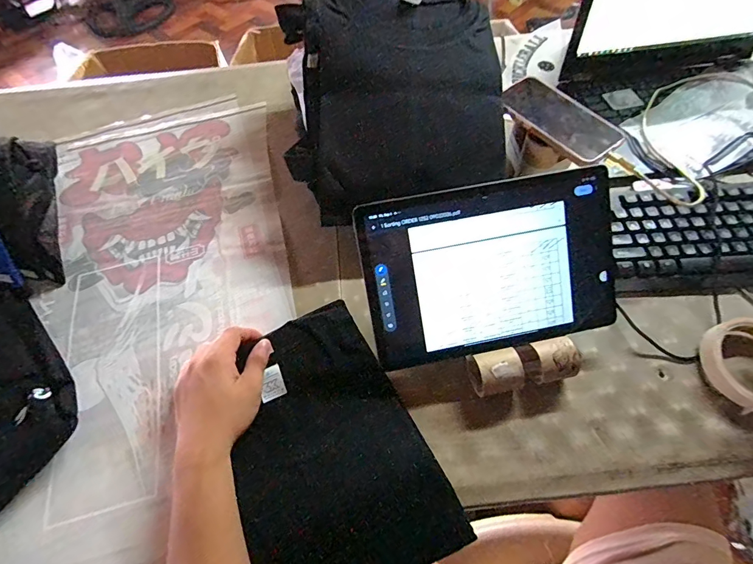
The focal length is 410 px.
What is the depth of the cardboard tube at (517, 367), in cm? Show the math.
Edge pixels: (468, 377), (581, 353)
Actual span across the view: about 11.7 cm
Span in the image = sqrt((581 - 468)^2 + (377 - 353)^2) = 116 px
Distance = focal length * actual span / span in the image = 410 * 11.7 / 116 = 41.4 cm
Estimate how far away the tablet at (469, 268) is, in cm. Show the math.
Edge pixels: (365, 290), (612, 244)
Actual span across the view: about 24.7 cm
Span in the image = sqrt((612 - 365)^2 + (290 - 244)^2) = 251 px
Distance = focal length * actual span / span in the image = 410 * 24.7 / 251 = 40.3 cm
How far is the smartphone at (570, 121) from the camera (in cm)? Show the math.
Edge pixels: (507, 88), (609, 153)
Actual span across the view: about 14.1 cm
Span in the image = sqrt((609 - 507)^2 + (153 - 88)^2) = 121 px
Distance = focal length * actual span / span in the image = 410 * 14.1 / 121 = 47.8 cm
